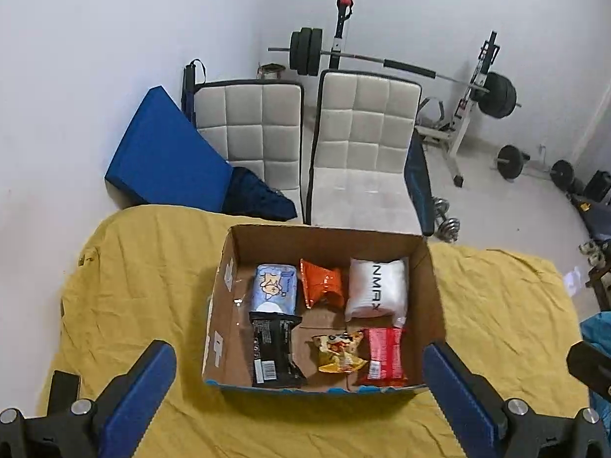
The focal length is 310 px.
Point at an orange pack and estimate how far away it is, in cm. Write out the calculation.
Position in the image: (320, 281)
Edge pixels: (302, 286), (341, 281)
Size in pixels = √((341 − 302)² + (286 − 281)²) = 39 px
Real size ≈ 6.7 cm
Distance = focal length × real size / size in pixels = 310 × 6.7 / 39 = 53.3 cm
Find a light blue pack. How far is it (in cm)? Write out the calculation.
Position in the image: (275, 286)
Edge pixels: (253, 287), (296, 290)
Size in pixels = √((296 − 253)² + (290 − 287)²) = 43 px
Real size ≈ 6.9 cm
Distance = focal length × real size / size in pixels = 310 × 6.9 / 43 = 49.7 cm
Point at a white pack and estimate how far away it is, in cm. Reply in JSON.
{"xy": [378, 288], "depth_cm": 46.5}
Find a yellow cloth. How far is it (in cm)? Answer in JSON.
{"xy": [295, 451], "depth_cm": 36.9}
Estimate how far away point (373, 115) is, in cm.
102.4
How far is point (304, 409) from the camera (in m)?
0.407
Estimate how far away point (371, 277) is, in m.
0.474
